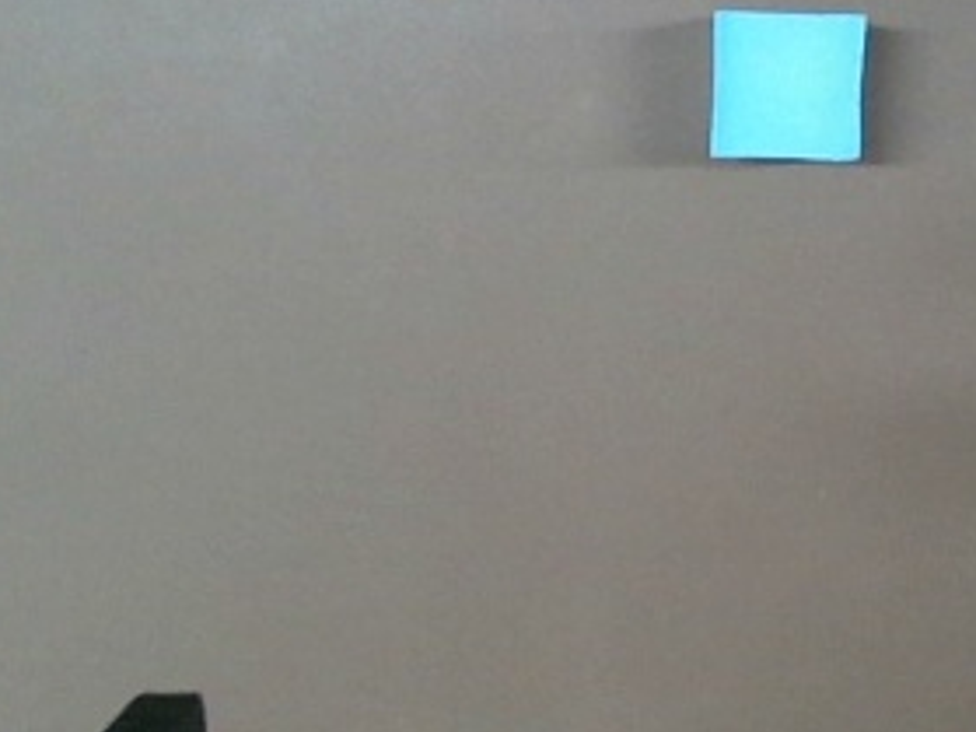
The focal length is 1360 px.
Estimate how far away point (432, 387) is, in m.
0.630
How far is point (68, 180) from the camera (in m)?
0.622
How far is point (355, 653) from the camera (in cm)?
64.9
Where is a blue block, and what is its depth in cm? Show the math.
Location: (788, 64)
Opposite edges: (716, 84), (863, 89)
Size in pixels = √((863 - 716)² + (89 - 84)²) = 147 px
Physical size ≈ 6.0 cm
Distance from the camera = focal length · physical size / size in pixels = 1360 · 6.0 / 147 = 55.5 cm
